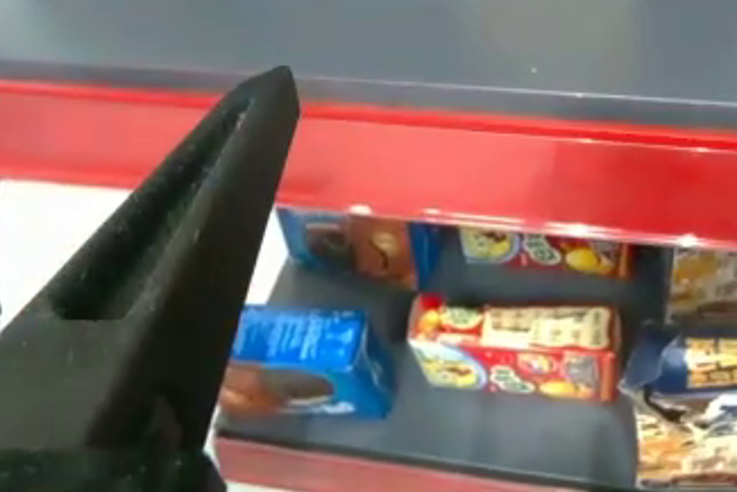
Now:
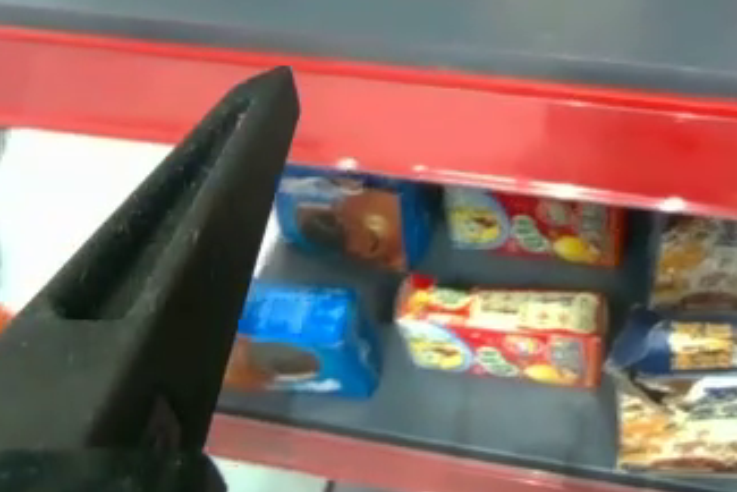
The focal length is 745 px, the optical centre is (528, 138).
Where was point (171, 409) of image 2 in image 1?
on the gripper
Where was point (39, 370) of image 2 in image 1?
on the gripper
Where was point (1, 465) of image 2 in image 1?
on the gripper
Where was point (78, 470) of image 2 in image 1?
on the gripper
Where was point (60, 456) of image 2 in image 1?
on the gripper
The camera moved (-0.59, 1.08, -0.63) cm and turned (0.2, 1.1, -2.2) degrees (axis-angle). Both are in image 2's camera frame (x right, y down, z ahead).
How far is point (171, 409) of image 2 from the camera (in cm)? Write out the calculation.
Same point in image 1: it moves with the camera, so can't triangulate
Depth by eye ~ 8.0 cm
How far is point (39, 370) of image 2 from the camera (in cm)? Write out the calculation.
Same point in image 1: it moves with the camera, so can't triangulate
Depth by eye ~ 7.0 cm
